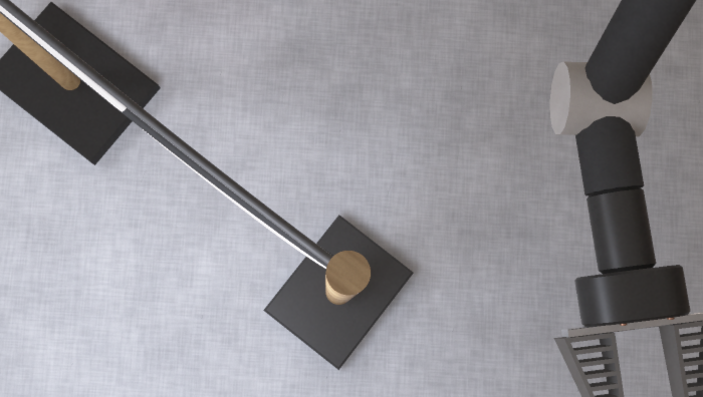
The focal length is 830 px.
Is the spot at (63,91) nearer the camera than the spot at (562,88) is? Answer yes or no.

no

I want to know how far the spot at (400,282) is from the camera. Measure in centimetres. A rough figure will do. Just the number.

71

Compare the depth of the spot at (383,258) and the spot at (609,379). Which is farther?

spot at (383,258)

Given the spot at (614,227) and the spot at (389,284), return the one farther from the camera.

spot at (389,284)

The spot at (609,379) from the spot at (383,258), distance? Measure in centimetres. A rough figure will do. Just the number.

21

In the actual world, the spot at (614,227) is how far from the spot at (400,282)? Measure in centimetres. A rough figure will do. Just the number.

20

